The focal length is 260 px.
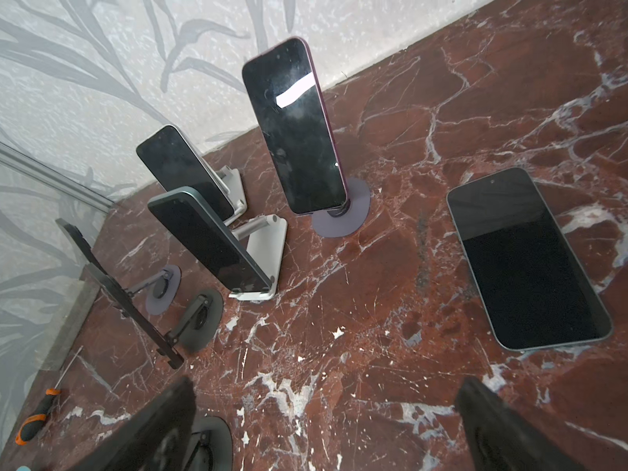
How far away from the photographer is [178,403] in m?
0.085

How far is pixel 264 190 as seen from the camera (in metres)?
0.447

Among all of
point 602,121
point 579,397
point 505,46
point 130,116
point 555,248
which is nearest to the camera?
point 579,397

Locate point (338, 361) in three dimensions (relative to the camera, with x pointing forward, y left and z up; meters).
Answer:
(0.265, -0.026, -0.118)

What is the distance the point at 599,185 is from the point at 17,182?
108.3 centimetres

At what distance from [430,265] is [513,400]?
0.115 meters

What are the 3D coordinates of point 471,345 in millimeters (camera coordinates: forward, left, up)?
(214, -131, -85)

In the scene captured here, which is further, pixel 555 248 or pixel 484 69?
pixel 484 69

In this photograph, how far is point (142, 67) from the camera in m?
0.505

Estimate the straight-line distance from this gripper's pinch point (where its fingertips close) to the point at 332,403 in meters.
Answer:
0.186

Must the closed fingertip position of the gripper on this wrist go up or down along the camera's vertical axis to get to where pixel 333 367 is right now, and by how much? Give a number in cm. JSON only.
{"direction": "down", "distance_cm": 7.3}

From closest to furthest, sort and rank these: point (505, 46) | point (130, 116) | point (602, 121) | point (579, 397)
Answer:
point (579, 397) → point (602, 121) → point (505, 46) → point (130, 116)

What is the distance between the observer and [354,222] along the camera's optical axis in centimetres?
32.5

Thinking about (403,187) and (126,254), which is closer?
(403,187)

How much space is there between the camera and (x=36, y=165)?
700 millimetres

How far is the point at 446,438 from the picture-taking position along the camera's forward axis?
19.8 cm

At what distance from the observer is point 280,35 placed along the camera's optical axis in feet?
1.486

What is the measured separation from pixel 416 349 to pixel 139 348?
0.433m

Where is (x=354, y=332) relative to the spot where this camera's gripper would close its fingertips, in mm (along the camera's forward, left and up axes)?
(175, -39, -42)

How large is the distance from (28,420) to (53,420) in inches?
1.66

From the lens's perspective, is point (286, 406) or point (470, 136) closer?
point (286, 406)

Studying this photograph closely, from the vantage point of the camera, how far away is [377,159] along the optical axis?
0.349 metres

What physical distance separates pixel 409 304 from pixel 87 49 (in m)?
0.654

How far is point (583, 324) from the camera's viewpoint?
181 mm

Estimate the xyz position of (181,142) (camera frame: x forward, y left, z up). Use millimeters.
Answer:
(382, 185, 122)

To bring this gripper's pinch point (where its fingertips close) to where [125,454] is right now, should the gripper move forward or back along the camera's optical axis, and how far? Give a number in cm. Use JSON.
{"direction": "back", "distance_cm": 3.0}

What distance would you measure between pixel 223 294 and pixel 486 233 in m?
0.337
